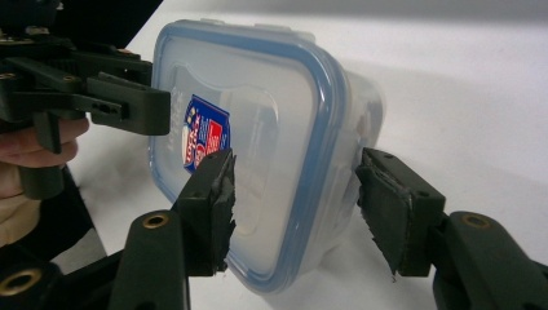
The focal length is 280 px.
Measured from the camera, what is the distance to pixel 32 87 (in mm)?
137

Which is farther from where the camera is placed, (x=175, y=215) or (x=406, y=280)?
(x=406, y=280)

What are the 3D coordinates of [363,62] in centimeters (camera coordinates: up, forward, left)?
(5.8, 17.6, -5.7)

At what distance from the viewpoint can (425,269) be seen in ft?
0.23

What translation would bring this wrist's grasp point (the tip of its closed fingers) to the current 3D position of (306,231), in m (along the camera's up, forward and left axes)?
(-0.018, -0.024, -0.002)

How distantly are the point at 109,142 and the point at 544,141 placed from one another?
347mm

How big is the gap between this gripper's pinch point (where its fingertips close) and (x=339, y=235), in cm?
4.4

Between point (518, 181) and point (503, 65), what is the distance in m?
0.06

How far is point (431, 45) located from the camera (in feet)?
0.51

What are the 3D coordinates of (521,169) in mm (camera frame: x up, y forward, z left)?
(-6, 111, -99)

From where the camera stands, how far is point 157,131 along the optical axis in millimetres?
144

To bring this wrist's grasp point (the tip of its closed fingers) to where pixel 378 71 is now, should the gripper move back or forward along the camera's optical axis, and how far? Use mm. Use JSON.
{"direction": "forward", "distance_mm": 55}

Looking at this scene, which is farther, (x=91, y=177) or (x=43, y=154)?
(x=91, y=177)

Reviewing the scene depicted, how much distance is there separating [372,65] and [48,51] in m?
0.20

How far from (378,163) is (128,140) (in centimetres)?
26.8

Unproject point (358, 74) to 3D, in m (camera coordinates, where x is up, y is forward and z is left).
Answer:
(0.050, 0.174, -0.053)

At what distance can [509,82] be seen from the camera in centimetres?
12.7

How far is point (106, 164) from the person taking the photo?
288 millimetres

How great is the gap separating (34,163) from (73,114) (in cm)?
8.9

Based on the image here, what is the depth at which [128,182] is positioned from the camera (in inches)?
9.96

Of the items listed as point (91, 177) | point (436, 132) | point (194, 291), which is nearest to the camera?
point (436, 132)

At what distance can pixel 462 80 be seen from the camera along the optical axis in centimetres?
13.8

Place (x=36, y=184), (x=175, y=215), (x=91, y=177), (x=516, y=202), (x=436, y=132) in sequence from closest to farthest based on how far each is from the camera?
(x=175, y=215)
(x=516, y=202)
(x=436, y=132)
(x=36, y=184)
(x=91, y=177)

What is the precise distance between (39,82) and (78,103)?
0.03m

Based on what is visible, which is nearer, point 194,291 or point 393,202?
point 393,202

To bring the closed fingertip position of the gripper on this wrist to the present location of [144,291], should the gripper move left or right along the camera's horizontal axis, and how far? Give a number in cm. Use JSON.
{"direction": "left", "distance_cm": 2.9}

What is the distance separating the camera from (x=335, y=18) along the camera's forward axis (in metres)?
0.21
